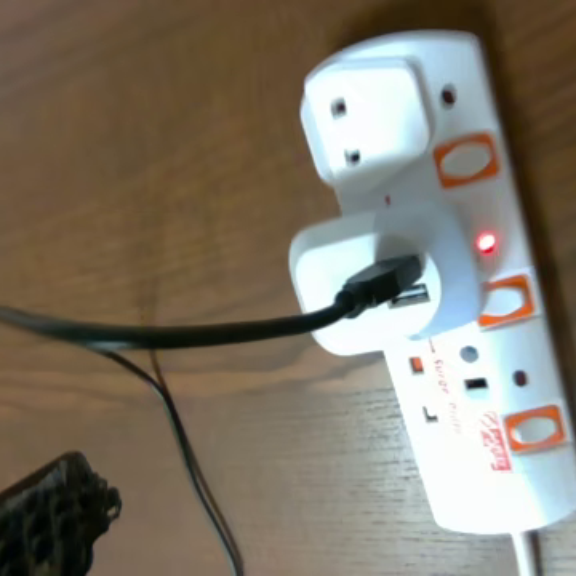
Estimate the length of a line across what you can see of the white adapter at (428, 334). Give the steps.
Real span ≈ 20.3 cm
Endpoints: (360, 44), (476, 533)
Span in pixels = √((476 - 360)² + (533 - 44)²) = 503 px
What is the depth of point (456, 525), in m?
0.227
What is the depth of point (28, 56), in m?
0.283
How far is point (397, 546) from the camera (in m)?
0.277
